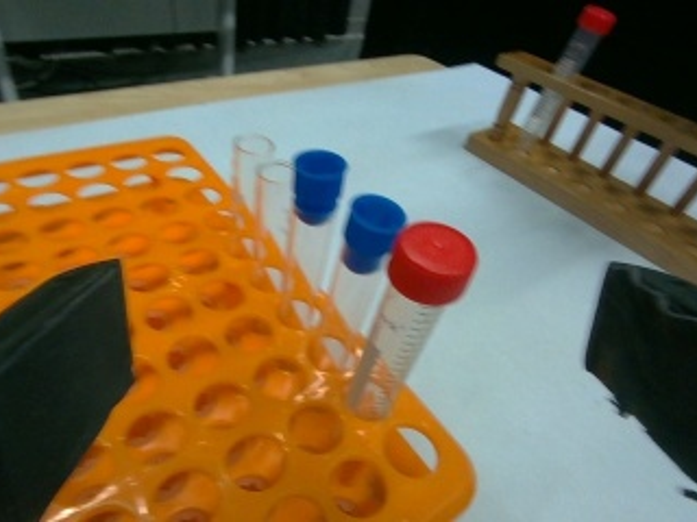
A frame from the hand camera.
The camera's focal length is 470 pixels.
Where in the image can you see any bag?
I don't see any bag in this image.

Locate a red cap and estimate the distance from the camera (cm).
(434, 262), 11.4 centimetres

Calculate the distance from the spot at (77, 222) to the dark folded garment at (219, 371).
I don't see a dark folded garment.

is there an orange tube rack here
yes

